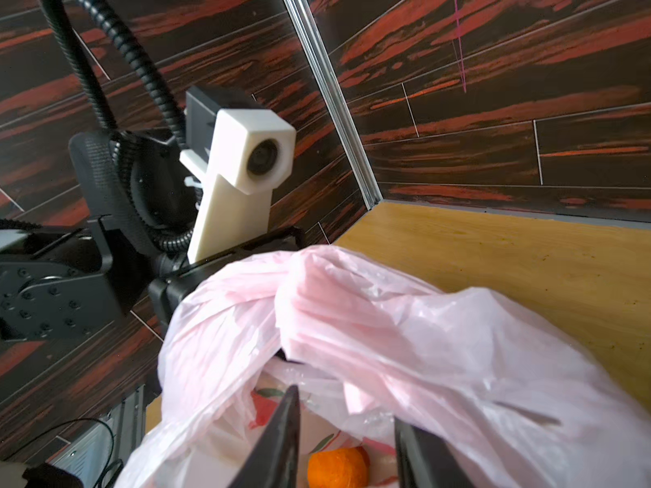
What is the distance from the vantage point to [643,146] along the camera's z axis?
31.5cm

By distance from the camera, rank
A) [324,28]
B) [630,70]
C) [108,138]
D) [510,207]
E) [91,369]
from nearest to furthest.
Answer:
[108,138] → [630,70] → [510,207] → [91,369] → [324,28]

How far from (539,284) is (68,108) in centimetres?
79.4

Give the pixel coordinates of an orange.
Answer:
(338,467)

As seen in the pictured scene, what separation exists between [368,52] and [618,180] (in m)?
0.484

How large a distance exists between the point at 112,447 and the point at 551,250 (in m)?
0.801

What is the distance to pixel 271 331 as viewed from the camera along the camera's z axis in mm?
116

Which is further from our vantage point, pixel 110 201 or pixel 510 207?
pixel 510 207

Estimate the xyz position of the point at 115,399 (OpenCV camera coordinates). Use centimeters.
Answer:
(-44.1, 30.8, 61.5)

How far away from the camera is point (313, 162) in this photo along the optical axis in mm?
750

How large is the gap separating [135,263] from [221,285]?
136 mm

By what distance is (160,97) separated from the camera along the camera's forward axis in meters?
0.142

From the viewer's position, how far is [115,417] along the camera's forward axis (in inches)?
23.13

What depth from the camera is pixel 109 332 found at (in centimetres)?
58.8

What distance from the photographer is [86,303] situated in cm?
19.4

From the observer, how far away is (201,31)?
0.572m

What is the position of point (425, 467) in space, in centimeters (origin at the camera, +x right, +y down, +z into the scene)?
(2.2, 4.5, 5.8)
